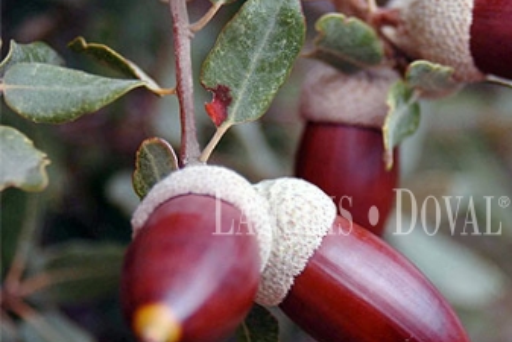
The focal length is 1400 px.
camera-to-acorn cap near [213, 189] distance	15.8 cm
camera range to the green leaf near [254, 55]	17.7 cm
